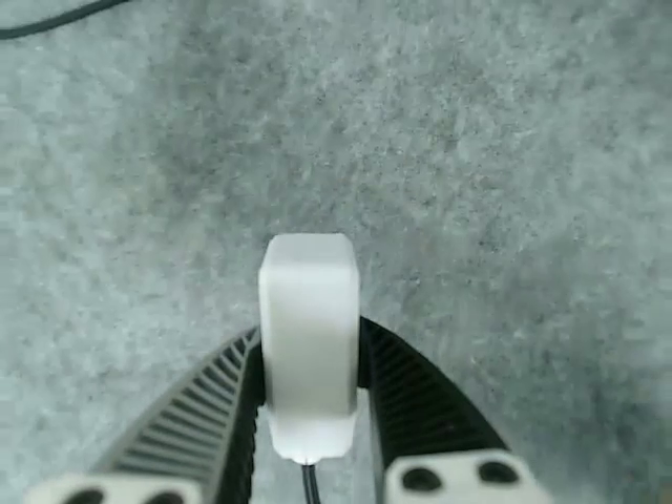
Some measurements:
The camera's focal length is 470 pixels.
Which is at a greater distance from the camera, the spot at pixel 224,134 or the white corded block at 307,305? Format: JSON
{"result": "spot at pixel 224,134"}
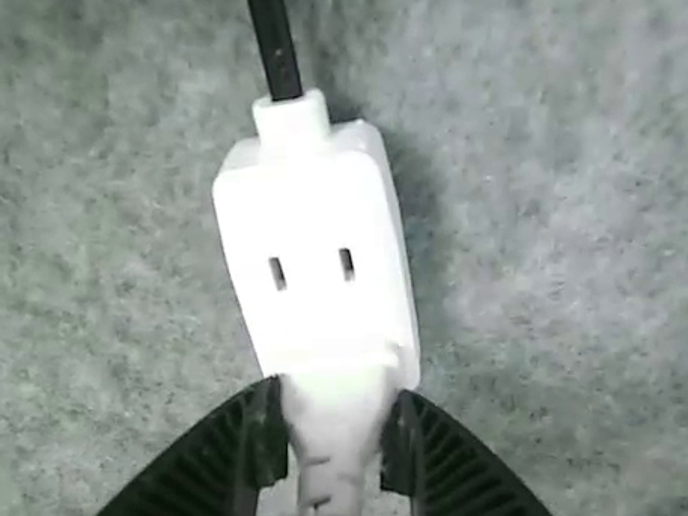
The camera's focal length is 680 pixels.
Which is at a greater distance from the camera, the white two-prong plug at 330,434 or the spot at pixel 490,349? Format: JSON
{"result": "spot at pixel 490,349"}
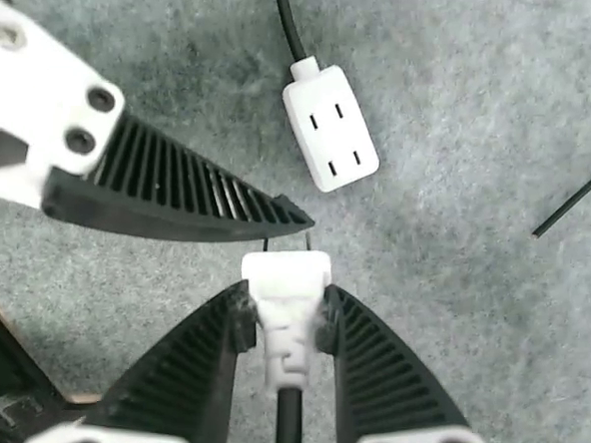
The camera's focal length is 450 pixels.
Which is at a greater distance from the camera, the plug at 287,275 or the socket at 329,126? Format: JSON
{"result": "socket"}
